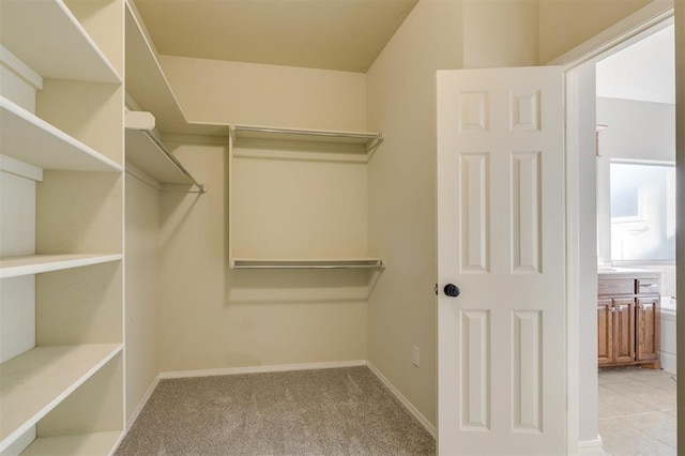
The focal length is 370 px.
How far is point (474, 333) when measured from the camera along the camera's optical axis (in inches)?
72.0

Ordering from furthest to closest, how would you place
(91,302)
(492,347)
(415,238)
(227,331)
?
(227,331) → (415,238) → (492,347) → (91,302)

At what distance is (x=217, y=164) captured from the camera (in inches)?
123

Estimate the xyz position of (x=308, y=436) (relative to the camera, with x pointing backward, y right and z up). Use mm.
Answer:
(-2135, -196, -1211)

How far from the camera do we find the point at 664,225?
4.02 metres

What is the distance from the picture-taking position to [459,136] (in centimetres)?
184

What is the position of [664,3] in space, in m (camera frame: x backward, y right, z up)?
(-1.40, 1.23, 0.86)

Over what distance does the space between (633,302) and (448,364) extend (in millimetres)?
2592

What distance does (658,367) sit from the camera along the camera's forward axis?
3369mm

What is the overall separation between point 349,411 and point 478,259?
1.37 meters

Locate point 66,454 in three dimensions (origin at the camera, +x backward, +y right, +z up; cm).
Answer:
(-115, -87, -71)

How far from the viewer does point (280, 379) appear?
2.99m

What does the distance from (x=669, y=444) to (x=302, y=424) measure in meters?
2.14

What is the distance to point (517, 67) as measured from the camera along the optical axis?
1868 mm

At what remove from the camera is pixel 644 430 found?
2270 mm

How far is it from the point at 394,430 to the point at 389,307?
2.92 feet

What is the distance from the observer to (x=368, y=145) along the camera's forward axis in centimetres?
330

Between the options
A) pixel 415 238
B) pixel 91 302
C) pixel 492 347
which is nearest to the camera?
pixel 91 302

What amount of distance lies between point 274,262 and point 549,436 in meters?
2.17

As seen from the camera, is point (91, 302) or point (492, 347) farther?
point (492, 347)

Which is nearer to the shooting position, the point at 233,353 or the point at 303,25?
the point at 303,25

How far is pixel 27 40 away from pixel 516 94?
193 centimetres

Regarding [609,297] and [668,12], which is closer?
[668,12]
